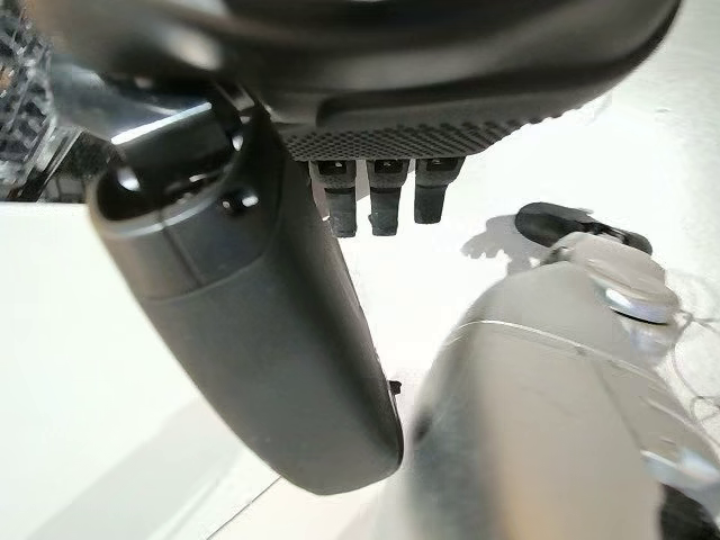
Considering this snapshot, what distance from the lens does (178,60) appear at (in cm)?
4.6

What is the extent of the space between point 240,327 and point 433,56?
0.052 m

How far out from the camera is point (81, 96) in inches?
1.85

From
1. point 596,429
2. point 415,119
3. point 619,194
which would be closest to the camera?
point 415,119

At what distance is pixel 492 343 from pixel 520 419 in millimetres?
40

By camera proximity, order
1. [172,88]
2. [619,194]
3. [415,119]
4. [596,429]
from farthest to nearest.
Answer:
[619,194]
[596,429]
[415,119]
[172,88]

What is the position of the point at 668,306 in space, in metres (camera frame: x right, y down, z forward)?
(0.255, 0.021, 0.278)

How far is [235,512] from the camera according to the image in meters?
0.469

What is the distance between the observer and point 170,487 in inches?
16.42

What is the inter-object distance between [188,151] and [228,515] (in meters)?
0.550

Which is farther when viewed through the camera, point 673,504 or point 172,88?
point 673,504

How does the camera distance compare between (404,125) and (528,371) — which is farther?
(528,371)

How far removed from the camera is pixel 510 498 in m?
0.090

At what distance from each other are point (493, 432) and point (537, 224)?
547 mm

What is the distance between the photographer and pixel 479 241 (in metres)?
0.687

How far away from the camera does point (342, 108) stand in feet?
0.198

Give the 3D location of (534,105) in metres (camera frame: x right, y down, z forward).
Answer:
(0.034, -0.034, 0.066)

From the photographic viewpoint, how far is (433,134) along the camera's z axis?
0.258ft

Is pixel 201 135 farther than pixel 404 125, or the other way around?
pixel 404 125

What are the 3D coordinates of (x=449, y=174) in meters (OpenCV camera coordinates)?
(0.038, -0.044, 0.142)

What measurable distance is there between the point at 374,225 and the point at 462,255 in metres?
0.550

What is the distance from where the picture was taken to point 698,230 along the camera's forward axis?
0.535m

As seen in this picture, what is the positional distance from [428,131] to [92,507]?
48.3 centimetres
